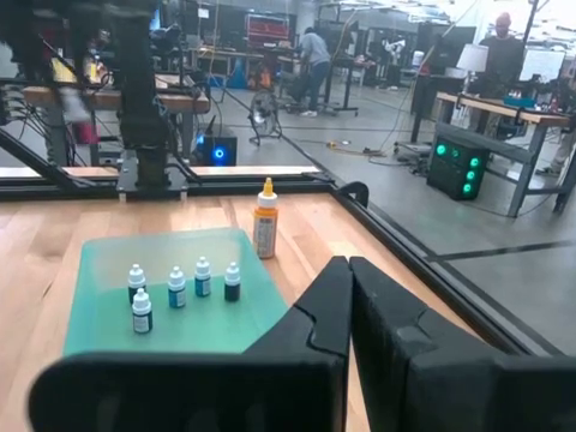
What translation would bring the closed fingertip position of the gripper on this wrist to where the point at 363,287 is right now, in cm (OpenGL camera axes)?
(0.0, 0.2, 2.5)

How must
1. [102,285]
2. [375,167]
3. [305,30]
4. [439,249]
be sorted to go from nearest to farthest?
[102,285]
[439,249]
[375,167]
[305,30]

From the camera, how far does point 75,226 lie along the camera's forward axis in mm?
633

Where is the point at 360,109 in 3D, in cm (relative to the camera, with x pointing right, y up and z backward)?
(97.3, 141.5, -512.4)

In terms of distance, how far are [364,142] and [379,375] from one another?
460.4 centimetres

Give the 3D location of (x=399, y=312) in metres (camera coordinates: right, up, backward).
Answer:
(0.021, -0.018, -0.071)

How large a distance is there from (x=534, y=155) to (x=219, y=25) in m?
3.641

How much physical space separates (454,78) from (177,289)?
358.2 cm

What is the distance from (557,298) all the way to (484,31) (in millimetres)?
2350

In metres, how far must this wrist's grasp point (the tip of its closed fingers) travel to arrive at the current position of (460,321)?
0.431

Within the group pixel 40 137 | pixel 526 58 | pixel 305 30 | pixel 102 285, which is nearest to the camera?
pixel 102 285

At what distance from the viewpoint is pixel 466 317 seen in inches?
18.81

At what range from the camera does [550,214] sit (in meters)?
3.179

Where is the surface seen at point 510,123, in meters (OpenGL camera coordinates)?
(1.925, 0.804, -3.231)

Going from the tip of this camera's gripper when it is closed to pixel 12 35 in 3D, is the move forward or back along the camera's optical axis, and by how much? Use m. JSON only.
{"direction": "forward", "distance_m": 0.219}

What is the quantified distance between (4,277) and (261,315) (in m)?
0.321

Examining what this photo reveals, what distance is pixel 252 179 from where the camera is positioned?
848 mm

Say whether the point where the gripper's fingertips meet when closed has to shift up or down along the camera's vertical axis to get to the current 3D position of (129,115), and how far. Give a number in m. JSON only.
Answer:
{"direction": "up", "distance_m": 0.189}

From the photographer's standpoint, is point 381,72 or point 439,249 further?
point 381,72

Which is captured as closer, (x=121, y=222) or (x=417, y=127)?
(x=121, y=222)

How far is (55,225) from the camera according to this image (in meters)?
0.632

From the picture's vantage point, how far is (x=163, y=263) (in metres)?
0.497

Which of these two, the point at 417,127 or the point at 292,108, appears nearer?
the point at 417,127

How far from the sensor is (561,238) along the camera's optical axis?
2.749 m

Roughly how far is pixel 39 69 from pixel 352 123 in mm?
4970

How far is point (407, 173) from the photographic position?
3.950 m

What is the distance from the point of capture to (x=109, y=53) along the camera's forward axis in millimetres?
628
